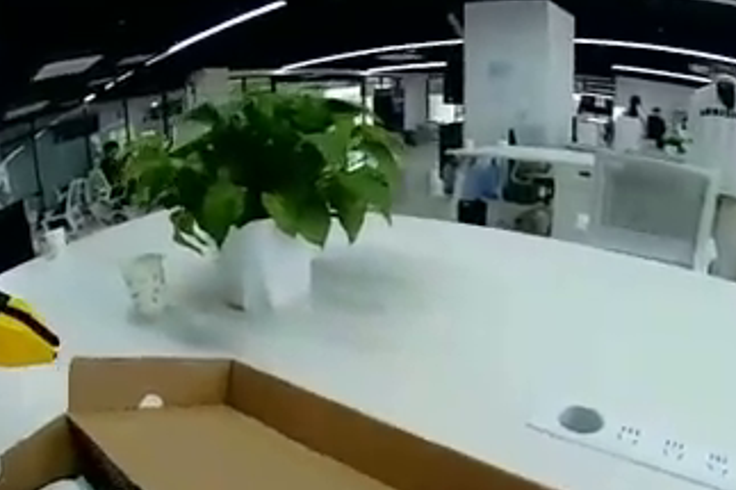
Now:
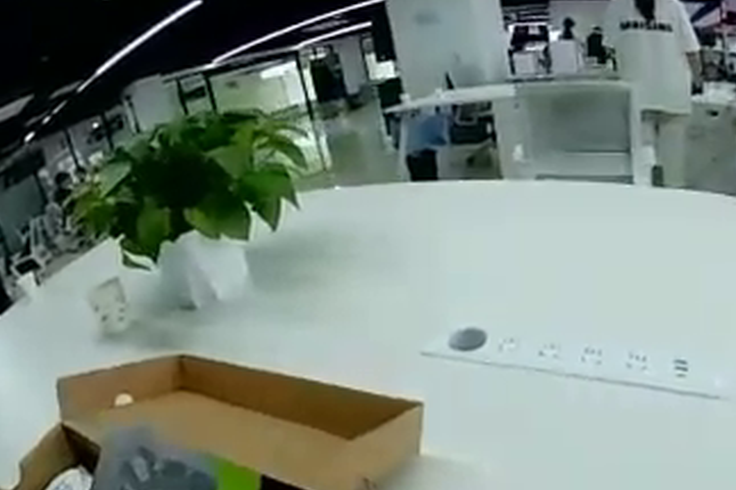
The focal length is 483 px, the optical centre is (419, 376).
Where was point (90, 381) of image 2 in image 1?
[112, 369]
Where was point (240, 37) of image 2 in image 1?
[313, 50]
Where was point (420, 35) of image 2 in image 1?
[490, 85]
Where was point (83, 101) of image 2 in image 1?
[148, 76]
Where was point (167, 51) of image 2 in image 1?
[240, 47]
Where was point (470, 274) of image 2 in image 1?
[570, 341]
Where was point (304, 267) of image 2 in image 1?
[366, 293]
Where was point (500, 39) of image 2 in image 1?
[567, 105]
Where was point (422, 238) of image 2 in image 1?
[509, 289]
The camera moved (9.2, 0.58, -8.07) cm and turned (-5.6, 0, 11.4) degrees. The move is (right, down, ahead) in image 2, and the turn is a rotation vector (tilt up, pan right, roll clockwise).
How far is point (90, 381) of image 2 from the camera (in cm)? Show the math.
Match in image 1: (112, 369)
Lens distortion: too large to triangulate
Depth ≈ 38.3 cm
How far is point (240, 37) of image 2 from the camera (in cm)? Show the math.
Match in image 1: (313, 50)
Lens distortion: too large to triangulate
Depth ≈ 491.5 cm
